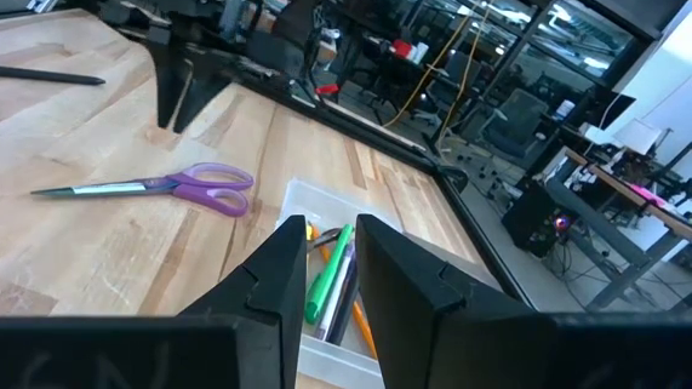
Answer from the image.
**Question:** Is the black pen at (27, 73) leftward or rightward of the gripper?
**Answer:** left

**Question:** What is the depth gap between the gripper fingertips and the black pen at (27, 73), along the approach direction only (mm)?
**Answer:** around 325 mm

